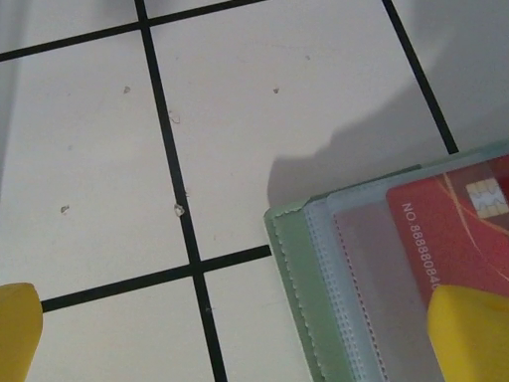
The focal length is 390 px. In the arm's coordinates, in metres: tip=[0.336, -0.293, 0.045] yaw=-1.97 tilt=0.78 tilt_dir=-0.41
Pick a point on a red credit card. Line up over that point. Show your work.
Red credit card: at (471, 223)
Spot straight below the gripper: (232, 301)
Error right in the picture ~ 0.075 m
Error up in the picture ~ 0.023 m
Picture right, in the arm's axes = (cos(yaw), sin(yaw)) = (cos(-1.97), sin(-1.97)) = (-0.389, -0.921)
Picture up, in the arm's axes = (-sin(yaw), cos(yaw)) = (0.921, -0.389)
Move = error right * picture right + error up * picture up = 0.075 * (-0.389, -0.921) + 0.023 * (0.921, -0.389) = (-0.008, -0.078) m
New position = tip + move = (0.336, -0.293) + (-0.008, -0.078) = (0.328, -0.371) m
Length of the move = sqrt((-0.008)**2 + (-0.078)**2) = 0.078 m
Lined up already (within 0.02 m)? 0.078 >= 0.02, so no
